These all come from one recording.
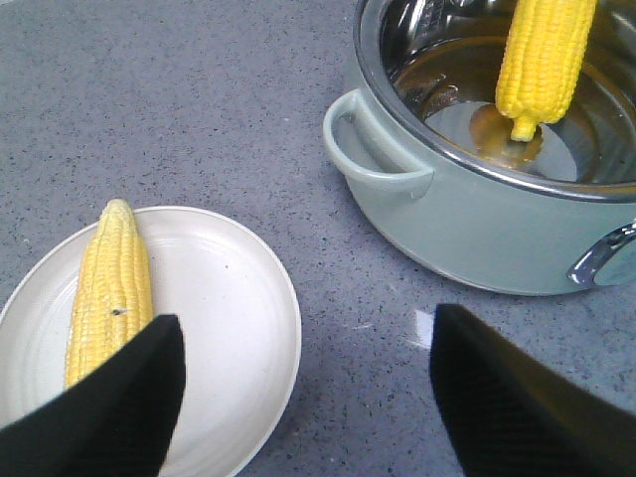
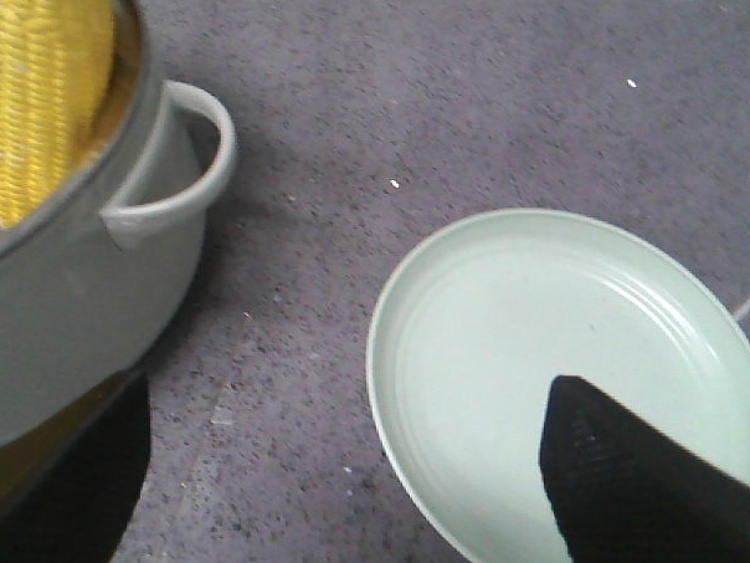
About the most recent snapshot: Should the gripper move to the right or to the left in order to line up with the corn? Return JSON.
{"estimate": "left"}
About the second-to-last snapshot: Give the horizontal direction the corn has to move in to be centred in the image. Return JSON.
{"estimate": "left"}
